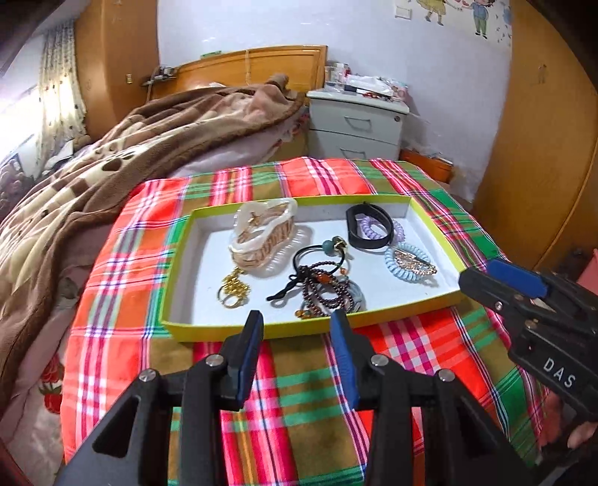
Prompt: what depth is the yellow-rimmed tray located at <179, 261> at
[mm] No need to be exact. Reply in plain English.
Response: Roughly 203 millimeters.

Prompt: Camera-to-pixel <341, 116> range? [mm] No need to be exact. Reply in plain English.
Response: 776 millimeters or so.

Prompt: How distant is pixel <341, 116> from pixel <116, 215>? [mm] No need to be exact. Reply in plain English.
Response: Close to 834 millimeters.

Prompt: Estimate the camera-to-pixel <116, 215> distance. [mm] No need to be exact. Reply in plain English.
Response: Somewhere near 347 millimeters.

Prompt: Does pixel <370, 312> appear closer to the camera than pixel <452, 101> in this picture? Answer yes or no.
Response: yes

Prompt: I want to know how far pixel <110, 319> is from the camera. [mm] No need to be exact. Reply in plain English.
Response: 177 millimeters or so.

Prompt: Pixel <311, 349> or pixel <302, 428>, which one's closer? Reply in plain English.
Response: Looks like pixel <302, 428>.

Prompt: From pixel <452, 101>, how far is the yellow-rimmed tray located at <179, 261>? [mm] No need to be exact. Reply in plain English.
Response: About 1451 millimeters apart.

